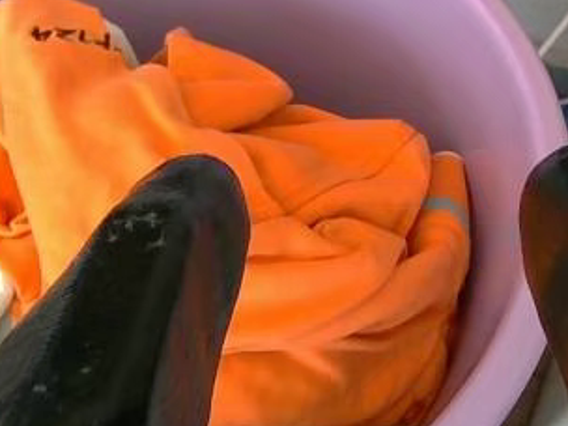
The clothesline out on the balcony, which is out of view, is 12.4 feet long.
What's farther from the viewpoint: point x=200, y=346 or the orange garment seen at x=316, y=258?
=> the orange garment seen at x=316, y=258
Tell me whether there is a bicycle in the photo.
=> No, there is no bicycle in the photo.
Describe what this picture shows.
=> Crumpled orange fabric with some dark lettering lies in a pinkish-purple tub, with black gripper fingers in the foreground.
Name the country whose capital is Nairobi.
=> Kenya
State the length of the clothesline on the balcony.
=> The clothesline is 12.4 feet long.
